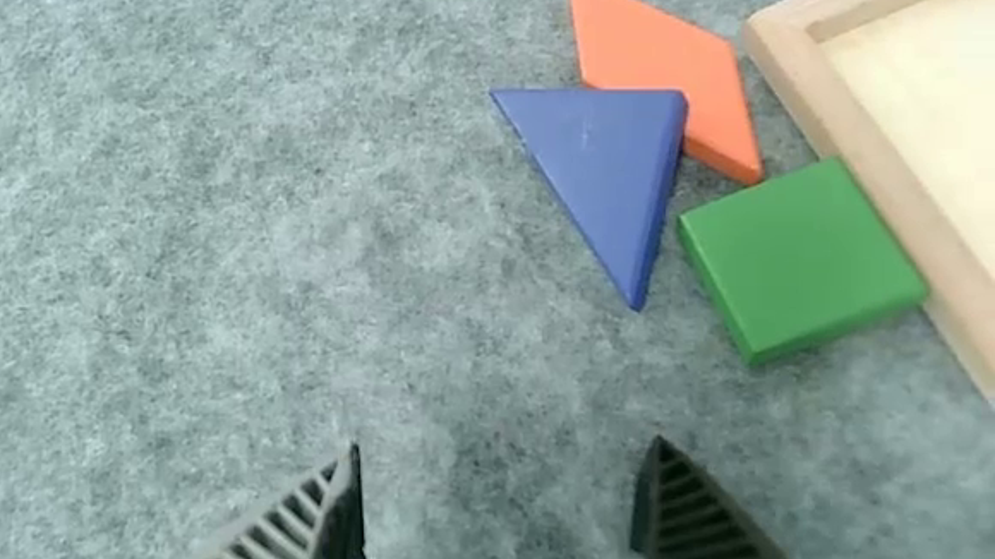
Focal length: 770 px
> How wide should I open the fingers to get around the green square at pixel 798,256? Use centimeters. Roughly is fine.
4 cm
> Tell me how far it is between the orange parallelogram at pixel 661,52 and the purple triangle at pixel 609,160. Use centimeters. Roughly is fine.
3 cm
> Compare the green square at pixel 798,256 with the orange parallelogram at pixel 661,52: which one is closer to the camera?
the green square
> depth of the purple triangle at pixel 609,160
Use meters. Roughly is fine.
0.17 m
